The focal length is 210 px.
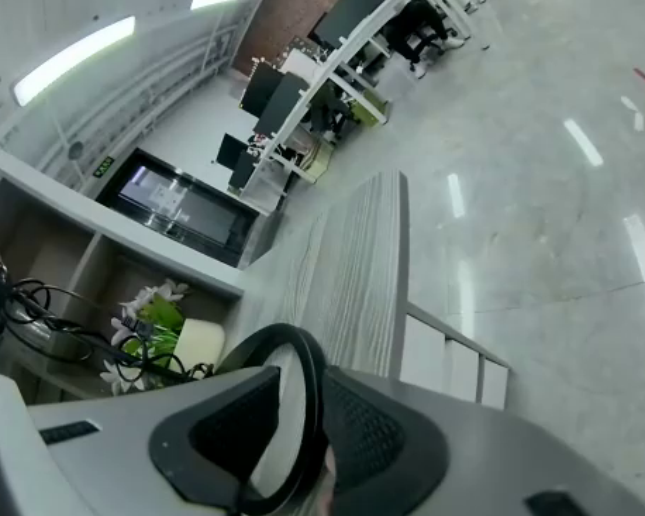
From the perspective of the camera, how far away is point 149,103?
237.8cm

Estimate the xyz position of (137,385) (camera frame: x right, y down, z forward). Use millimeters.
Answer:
(-274, 190, 219)

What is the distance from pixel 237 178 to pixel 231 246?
3.669 feet

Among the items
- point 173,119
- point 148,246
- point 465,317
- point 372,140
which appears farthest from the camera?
point 173,119

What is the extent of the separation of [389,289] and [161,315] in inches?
14.39

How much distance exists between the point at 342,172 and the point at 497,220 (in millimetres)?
1829

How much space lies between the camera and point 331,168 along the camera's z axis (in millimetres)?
2639

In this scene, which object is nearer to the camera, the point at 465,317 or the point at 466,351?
the point at 466,351

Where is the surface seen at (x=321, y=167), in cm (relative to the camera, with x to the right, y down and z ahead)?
(0.0, -124.1, 278.5)

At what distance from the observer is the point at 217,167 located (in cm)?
330.9

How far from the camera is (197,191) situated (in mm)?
3184

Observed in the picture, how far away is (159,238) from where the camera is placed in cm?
42.6

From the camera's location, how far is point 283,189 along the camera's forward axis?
392.6 cm

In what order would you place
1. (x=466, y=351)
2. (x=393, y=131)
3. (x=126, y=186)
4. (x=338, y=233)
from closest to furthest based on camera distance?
(x=338, y=233)
(x=466, y=351)
(x=393, y=131)
(x=126, y=186)

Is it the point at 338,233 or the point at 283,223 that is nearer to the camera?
the point at 338,233

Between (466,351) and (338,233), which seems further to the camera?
(466,351)

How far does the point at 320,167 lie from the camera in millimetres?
2786

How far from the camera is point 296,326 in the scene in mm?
171

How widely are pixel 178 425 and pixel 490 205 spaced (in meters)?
1.091

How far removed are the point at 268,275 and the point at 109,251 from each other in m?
0.324

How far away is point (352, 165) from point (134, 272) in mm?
2193

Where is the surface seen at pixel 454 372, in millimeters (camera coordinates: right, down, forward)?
(168, 142, 226)

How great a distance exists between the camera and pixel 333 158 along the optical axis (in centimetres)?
274.5
